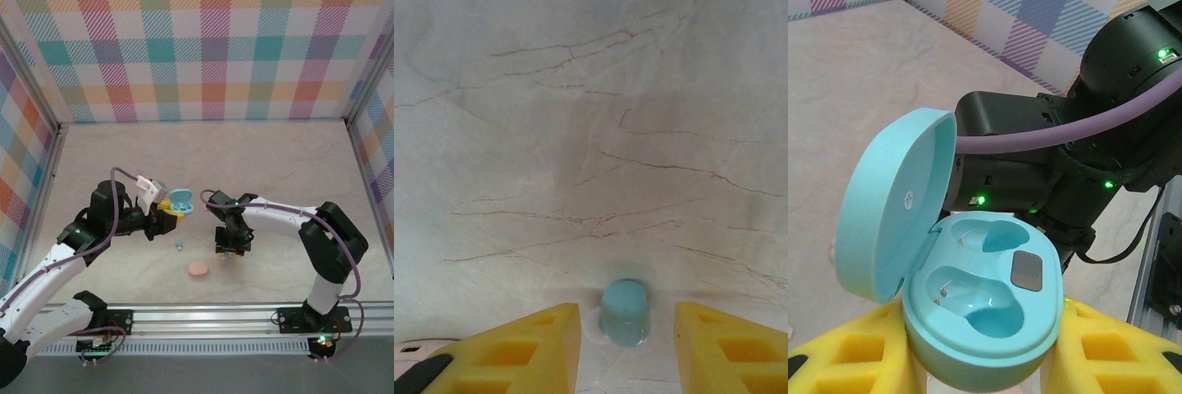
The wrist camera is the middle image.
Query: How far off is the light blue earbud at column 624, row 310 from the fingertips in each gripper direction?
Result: Left: 0.000m, up: 0.003m, forward: 0.001m.
